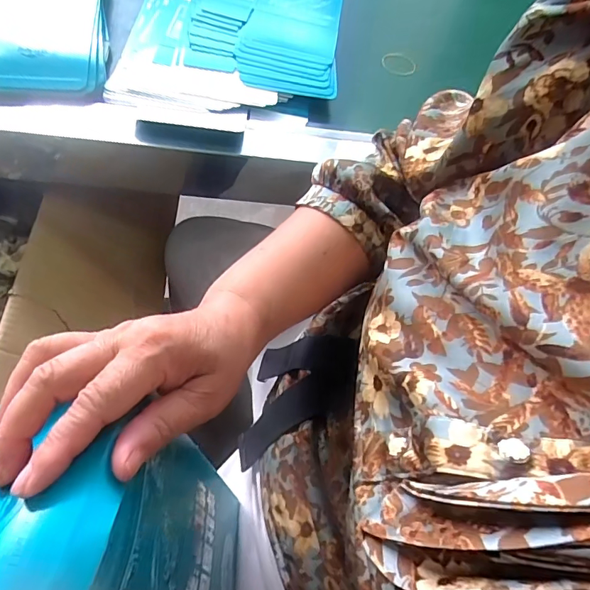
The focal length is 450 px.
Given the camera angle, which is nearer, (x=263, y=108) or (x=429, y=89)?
(x=263, y=108)

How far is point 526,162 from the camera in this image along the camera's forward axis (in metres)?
0.211

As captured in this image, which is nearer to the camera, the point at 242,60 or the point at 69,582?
the point at 69,582

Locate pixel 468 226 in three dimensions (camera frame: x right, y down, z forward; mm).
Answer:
(93, -38, 243)

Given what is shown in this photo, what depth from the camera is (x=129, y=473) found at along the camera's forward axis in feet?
0.659

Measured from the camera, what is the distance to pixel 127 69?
54.0 cm

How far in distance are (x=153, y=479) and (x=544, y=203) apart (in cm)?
23.4

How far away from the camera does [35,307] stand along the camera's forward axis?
47.9 centimetres

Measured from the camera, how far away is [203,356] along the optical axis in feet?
0.769

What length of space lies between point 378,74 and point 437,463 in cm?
74.3

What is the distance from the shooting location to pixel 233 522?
373 millimetres

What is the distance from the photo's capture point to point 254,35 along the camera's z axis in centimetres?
60.9

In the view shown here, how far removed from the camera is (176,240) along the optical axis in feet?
2.079

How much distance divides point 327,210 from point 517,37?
159 mm

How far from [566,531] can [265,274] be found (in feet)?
0.659

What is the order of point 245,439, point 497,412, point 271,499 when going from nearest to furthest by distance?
point 497,412 < point 271,499 < point 245,439

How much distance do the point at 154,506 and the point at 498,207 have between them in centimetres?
23.3

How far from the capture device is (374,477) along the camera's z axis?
247 millimetres

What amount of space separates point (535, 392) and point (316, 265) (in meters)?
0.154

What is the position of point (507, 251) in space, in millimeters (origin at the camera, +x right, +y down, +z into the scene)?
(95, -20, 206)

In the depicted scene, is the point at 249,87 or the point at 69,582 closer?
the point at 69,582

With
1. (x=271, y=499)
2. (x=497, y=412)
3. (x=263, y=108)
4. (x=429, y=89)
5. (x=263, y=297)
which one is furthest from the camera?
(x=429, y=89)

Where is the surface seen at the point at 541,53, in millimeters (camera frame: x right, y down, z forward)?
(121, -120, 220)
